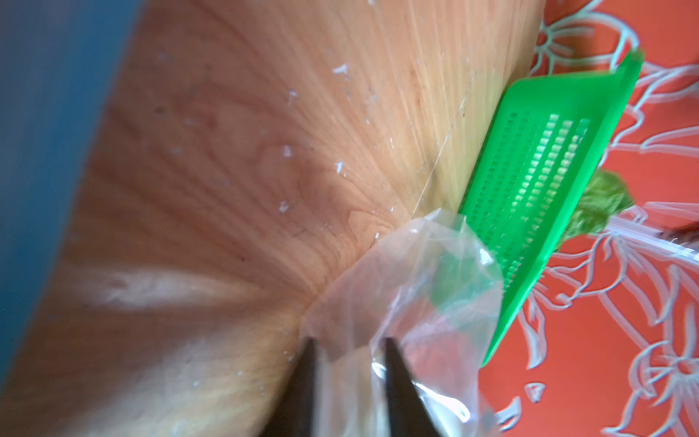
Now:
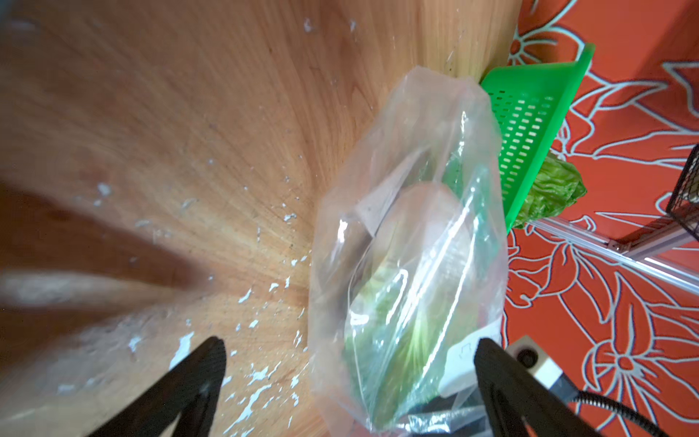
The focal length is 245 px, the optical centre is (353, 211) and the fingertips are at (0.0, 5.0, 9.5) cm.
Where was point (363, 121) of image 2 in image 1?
[364, 229]
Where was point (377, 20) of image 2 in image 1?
[368, 140]
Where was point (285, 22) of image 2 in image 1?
[256, 223]
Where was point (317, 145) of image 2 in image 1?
[314, 285]
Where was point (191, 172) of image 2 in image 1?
[175, 406]
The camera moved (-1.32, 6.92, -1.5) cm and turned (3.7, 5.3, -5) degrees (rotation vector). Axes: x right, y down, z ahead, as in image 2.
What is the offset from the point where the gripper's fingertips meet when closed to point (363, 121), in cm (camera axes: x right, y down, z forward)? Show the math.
Match in image 1: (364, 229)
Lens distortion: small
With the camera's turn undone = (364, 229) rotated by (-3.7, -5.3, 5) degrees = (339, 245)
Shift in y = 245 - 121 = 124 px
Pixels from centre = 245 - 211 = 34 px
Depth = (focal length · move down - pixels from centre · move ahead) / shift = (245 · 6.92 - 34 · (-1.5)) / 124 = (1695.4 - (-51)) / 124 = 1746.4 / 124 = 14.1 cm
Right of the camera ≈ 0.5 cm
Down from the camera ≈ -4.8 cm
Offset = (right, down, depth) - fingertips = (0.5, -4.8, 14.1) - (0.0, 5.0, 9.5) = (0.5, -9.8, 4.6) cm
Between the fingers? no
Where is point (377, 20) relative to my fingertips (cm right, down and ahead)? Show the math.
Match in image 1: (368, 140)
Lens distortion: small
With the camera's turn undone = (368, 140) rotated by (-3.7, -5.3, 5) degrees = (351, 158)
Shift in y = 158 - 20 = 138 px
Pixels from centre = 158 - 211 = -53 px
Depth = (focal length · move down - pixels from centre · move ahead) / shift = (245 · 6.92 - (-53) · (-1.5)) / 138 = (1695.4 - 79.5) / 138 = 1615.9 / 138 = 11.7 cm
Right of the camera ≈ 1.1 cm
Down from the camera ≈ -8.5 cm
Offset = (right, down, depth) - fingertips = (1.1, -8.5, 11.7) - (0.0, 5.0, 9.5) = (1.1, -13.5, 2.2) cm
Between the fingers? no
